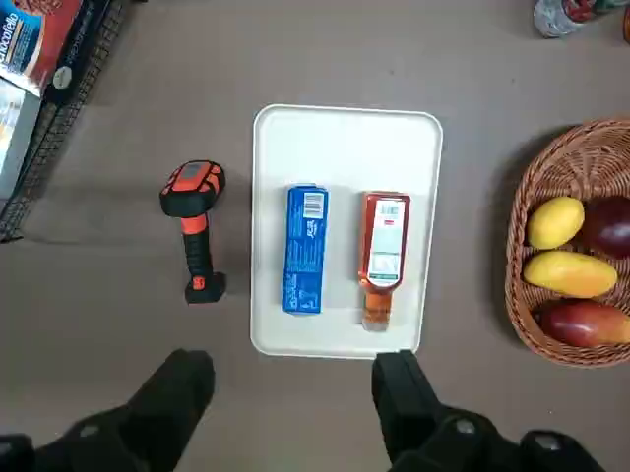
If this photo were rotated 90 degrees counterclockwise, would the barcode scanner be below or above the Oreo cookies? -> Below
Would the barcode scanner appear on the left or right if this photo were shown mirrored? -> Right
